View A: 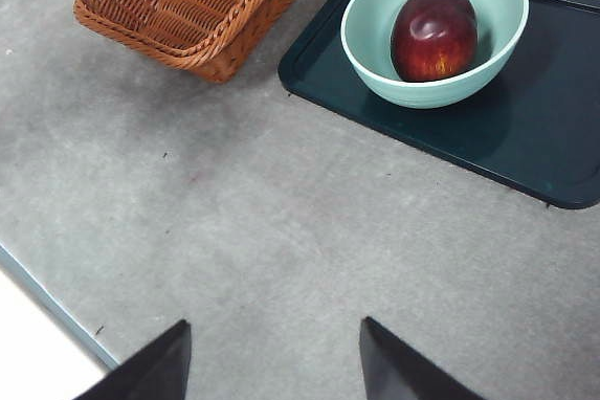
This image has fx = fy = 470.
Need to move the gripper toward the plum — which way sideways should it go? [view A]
right
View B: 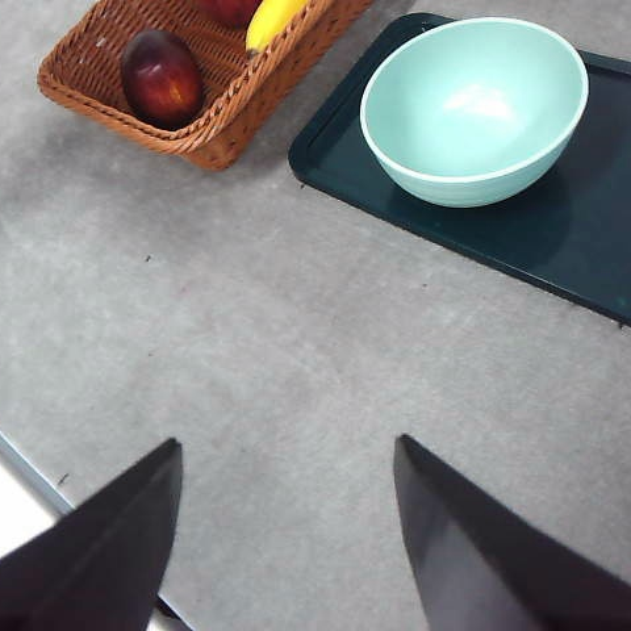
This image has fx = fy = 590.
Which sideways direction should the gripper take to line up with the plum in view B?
left
